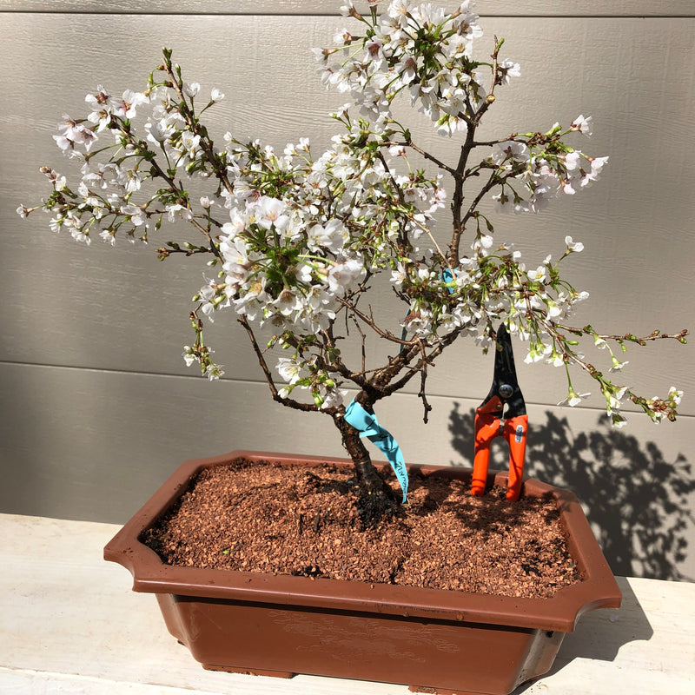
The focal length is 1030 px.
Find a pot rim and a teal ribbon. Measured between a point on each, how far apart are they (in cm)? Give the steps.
Pot rim: at (368, 592), depth ≈ 89.0 cm
Teal ribbon: at (379, 440), depth ≈ 98.5 cm
Offset in the image plane ≈ 12.3 cm
Depth offset = 98.5 - 89.0 = 9.5 cm
Straight-line distance = √(offset in the image plane² + depth offset²) = √(12.3² + 9.5²) = 15.5 cm
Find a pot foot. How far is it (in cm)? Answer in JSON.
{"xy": [250, 671], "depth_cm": 96.0}
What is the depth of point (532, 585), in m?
0.930
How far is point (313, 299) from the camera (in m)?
0.768
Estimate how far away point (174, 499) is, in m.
1.054
